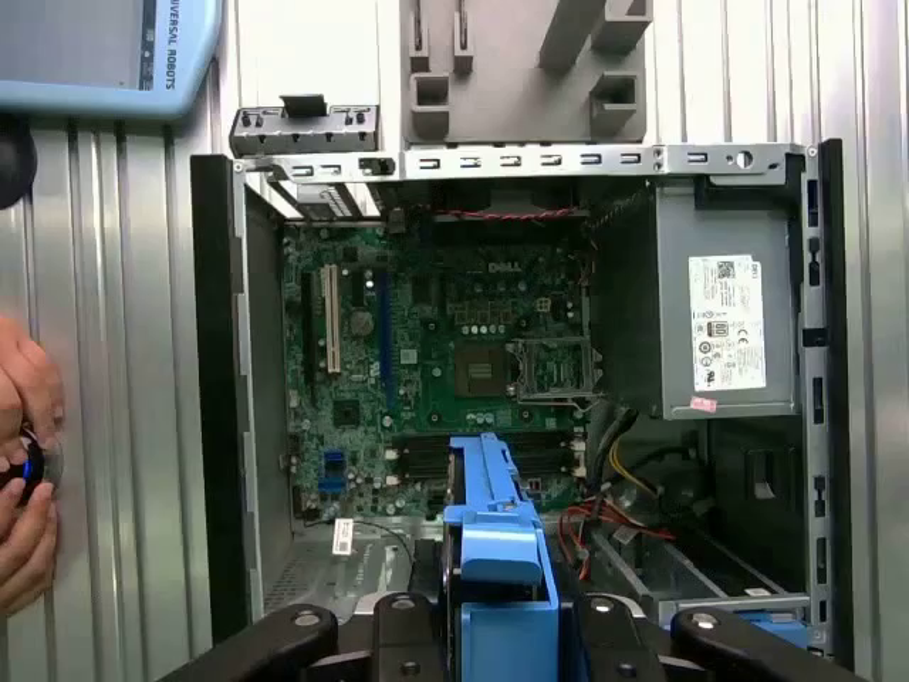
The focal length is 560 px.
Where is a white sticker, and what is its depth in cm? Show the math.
Position in the image: (725, 283)
Edges: (724, 255), (730, 390)
Apparent size = sqrt((730 - 724)^2 + (390 - 255)^2) = 135 px
True size: about 7.8 cm
Depth = focal length * true size / apparent size = 560 * 7.8 / 135 = 32.4 cm
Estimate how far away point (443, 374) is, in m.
0.462
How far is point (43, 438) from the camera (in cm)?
44.9
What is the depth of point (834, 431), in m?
0.313
